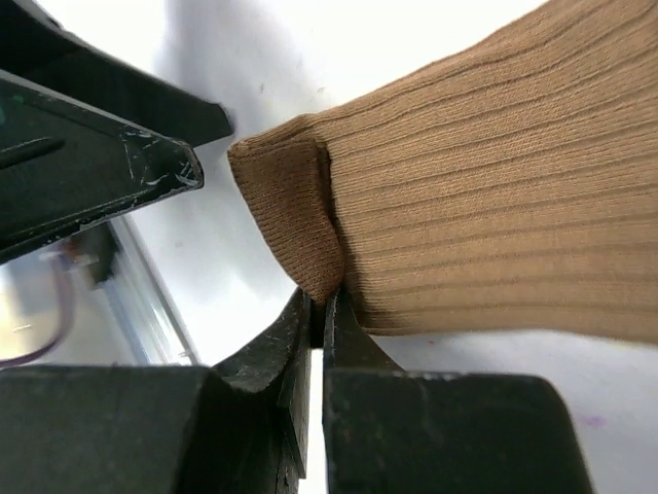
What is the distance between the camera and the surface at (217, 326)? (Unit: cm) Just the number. 22.9
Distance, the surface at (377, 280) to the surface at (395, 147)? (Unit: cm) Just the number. 4.3
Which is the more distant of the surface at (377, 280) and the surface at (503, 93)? surface at (377, 280)
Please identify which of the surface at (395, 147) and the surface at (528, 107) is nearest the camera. surface at (528, 107)
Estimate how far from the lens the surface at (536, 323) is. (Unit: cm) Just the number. 10.7
